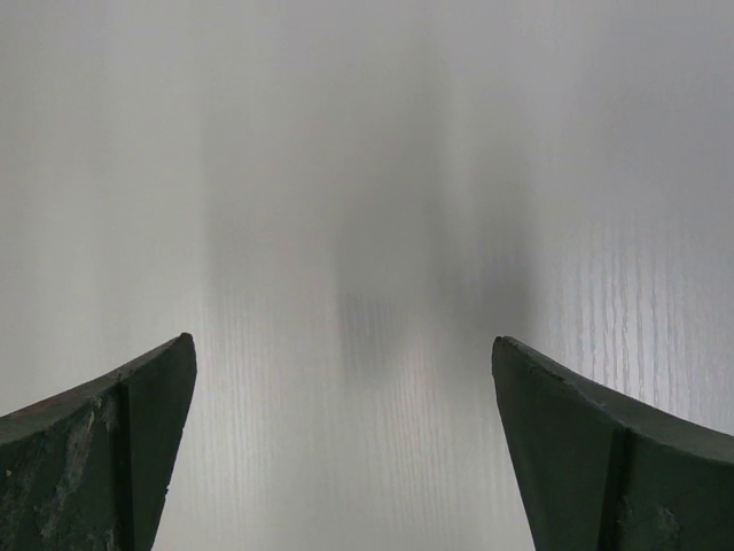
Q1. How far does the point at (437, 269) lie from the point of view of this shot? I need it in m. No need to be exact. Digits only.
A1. 0.22

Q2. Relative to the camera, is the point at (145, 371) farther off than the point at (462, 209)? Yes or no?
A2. No.

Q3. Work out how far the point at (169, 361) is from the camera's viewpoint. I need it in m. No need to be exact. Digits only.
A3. 0.12

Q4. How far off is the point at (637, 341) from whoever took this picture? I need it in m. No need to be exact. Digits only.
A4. 0.20

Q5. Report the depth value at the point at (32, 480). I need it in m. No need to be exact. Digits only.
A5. 0.07

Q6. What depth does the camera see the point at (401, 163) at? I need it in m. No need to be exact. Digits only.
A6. 0.23

